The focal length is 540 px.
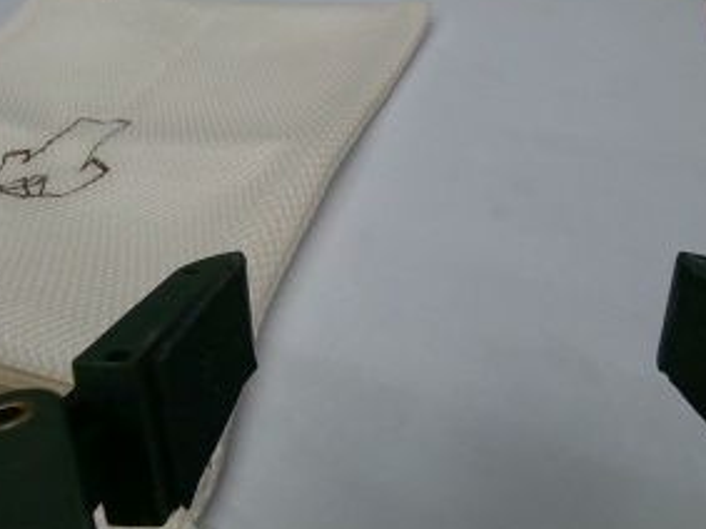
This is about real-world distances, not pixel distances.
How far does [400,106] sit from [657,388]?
0.601 feet

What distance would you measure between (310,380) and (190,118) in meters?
0.174

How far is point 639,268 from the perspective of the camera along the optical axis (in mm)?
192

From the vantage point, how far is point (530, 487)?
0.483 feet

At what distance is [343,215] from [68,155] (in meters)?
0.147

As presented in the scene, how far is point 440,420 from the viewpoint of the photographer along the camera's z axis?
0.540 feet

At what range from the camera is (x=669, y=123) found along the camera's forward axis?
0.246m

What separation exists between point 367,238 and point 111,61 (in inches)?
9.07

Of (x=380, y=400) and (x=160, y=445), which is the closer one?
(x=160, y=445)

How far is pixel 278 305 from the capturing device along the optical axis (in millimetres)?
202

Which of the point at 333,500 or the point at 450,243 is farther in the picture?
the point at 450,243

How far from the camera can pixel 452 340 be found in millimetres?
183

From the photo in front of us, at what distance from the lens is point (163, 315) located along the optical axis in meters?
0.080

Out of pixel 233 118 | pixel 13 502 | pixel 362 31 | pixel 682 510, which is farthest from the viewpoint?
pixel 362 31

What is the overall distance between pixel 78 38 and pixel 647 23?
36.1 centimetres

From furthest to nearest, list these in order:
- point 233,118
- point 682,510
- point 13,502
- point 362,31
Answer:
point 362,31
point 233,118
point 682,510
point 13,502

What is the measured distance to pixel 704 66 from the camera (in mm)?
273

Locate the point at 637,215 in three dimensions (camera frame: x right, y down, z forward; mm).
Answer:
(116, -20, 210)

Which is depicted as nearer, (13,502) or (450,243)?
(13,502)

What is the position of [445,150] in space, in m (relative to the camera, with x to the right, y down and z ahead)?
(0.044, -0.053, 0.251)

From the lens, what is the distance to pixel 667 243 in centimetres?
19.8

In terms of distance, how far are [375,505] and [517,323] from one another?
77 mm

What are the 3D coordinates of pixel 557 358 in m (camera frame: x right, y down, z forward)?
(0.068, 0.031, 0.173)
